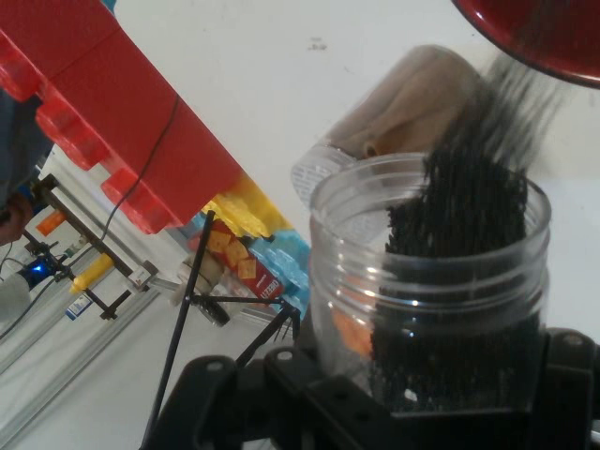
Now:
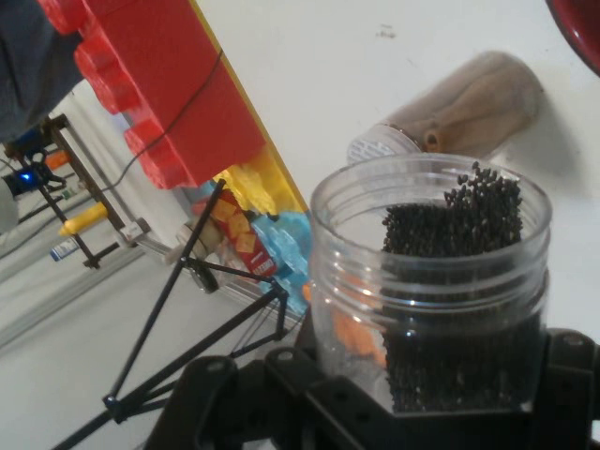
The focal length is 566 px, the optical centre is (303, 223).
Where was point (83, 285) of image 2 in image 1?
[106, 336]
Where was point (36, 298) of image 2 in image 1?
[62, 358]
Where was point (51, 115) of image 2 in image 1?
[40, 177]
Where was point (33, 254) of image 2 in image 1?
[50, 318]
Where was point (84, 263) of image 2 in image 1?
[101, 316]
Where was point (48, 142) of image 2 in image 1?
[41, 205]
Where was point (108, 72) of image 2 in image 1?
[71, 131]
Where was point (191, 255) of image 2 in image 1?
[196, 292]
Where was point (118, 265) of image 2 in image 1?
[136, 310]
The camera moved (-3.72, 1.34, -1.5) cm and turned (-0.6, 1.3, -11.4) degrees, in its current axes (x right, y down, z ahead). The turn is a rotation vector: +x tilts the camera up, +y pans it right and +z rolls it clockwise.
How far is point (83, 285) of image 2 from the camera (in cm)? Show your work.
Match in image 1: (106, 336)
Lens distortion: small
Corrected for the turn = (106, 336) rotated by (0.6, -1.3, 11.4) degrees = (74, 288)
Disparity in x = 74 - 83 = -9 px, too small to triangulate
Estimated depth: about 251.9 cm
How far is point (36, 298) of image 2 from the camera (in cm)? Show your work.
Match in image 1: (62, 358)
Lens distortion: small
Corrected for the turn = (62, 358) rotated by (0.6, -1.3, 11.4) degrees = (26, 301)
Disparity in x = 26 - 36 = -10 px
Pixels from centre = 26 - 303 = -277 px
Depth = (focal length * move right - pixels from centre * move ahead) / disparity = (566 * (-3.72) - (-277) * (-1.5)) / (-10) = (-2105.52 - 415.5) / (-10) = -2521.02 / (-10) = 252.1 cm
